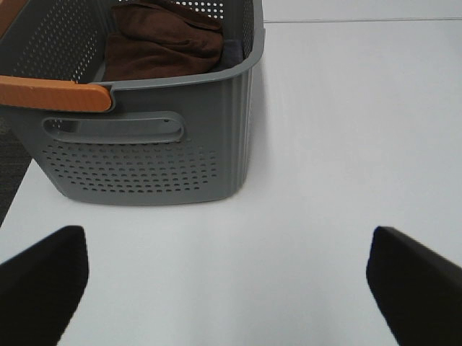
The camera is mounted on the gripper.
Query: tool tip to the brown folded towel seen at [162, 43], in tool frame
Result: 8.9 centimeters left, 4.3 centimeters up and 43.5 centimeters forward.
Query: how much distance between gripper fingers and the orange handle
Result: 20.3 centimeters.
